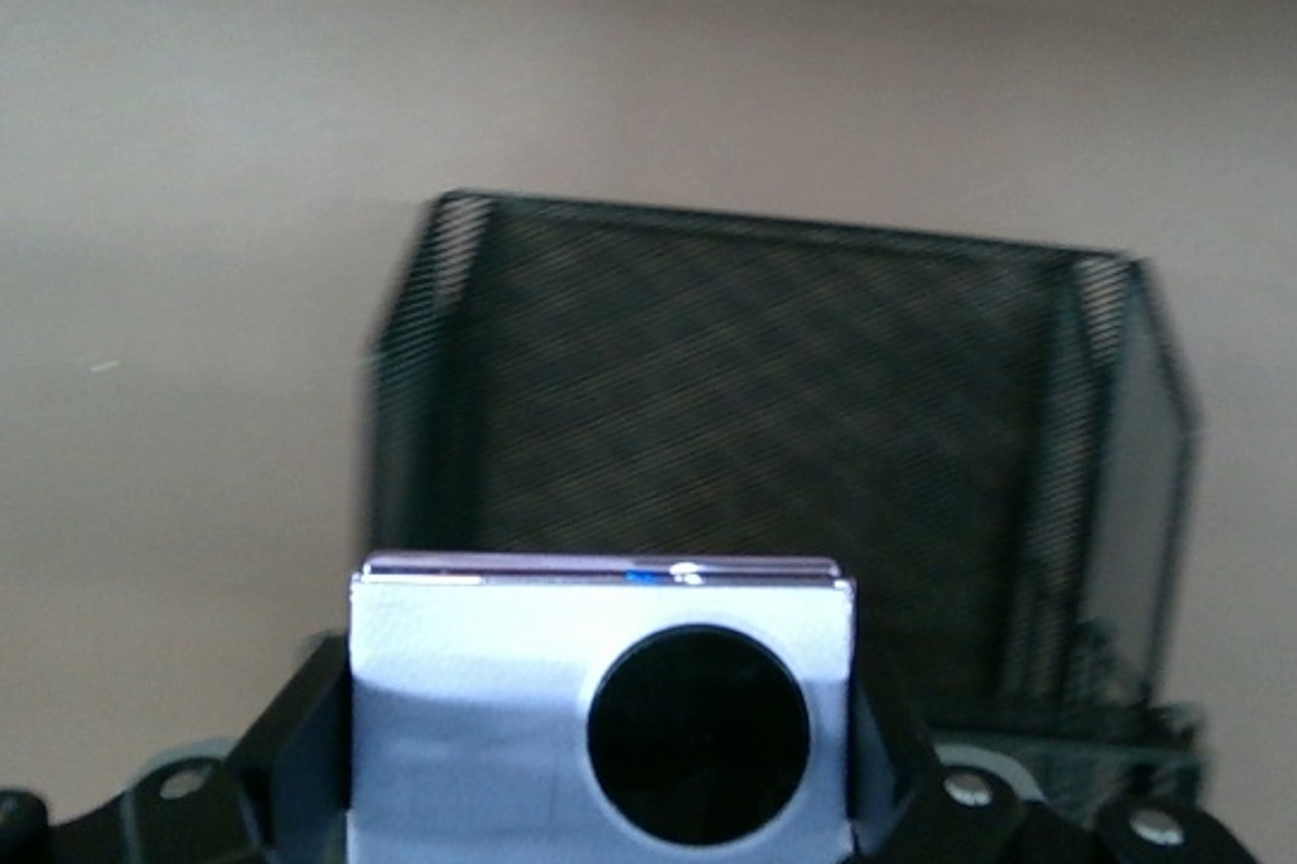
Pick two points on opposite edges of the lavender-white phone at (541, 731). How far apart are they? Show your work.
Real size ≈ 7.2 cm
Opposite edges: (355, 731), (845, 731)
Apparent size = 845 - 355 = 490 px
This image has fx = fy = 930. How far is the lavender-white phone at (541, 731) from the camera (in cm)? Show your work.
Depth = focal length × real size / apparent size = 930 × 7.2 / 490 = 13.7 cm
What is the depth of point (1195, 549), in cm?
40.0
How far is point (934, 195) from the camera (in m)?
0.383
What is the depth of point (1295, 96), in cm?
37.4
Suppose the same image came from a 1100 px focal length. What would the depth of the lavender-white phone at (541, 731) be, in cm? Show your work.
Depth = focal length × real size / apparent size = 1100 × 7.2 / 490 = 16.2 cm
